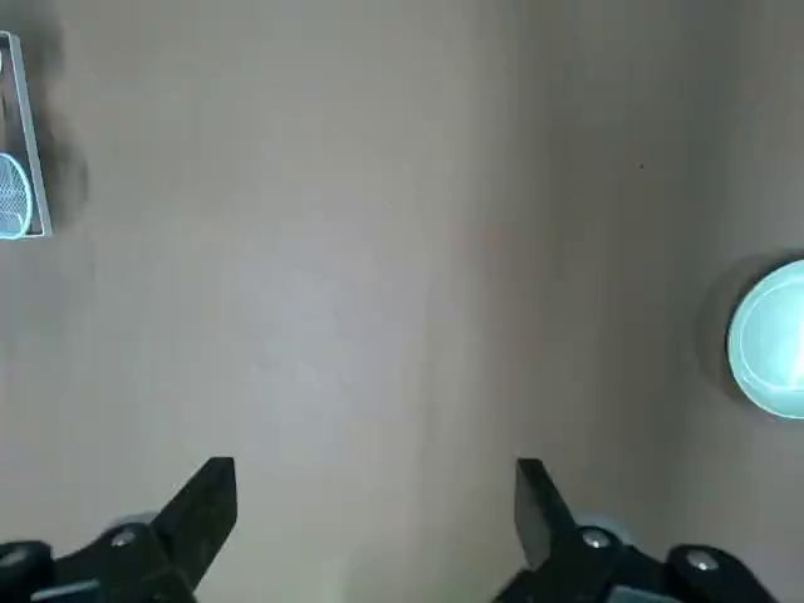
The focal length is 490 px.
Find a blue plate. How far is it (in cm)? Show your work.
Pixel: (766, 332)
Edges: (765, 277), (765, 410)
Size in pixels = 410 - 277 = 133 px
Actual size ≈ 16.0 cm
Depth = focal length * actual size / size in pixels = 490 * 16.0 / 133 = 58.9 cm
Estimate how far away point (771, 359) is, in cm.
57.1
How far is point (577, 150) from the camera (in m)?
0.568
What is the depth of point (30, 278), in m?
0.614
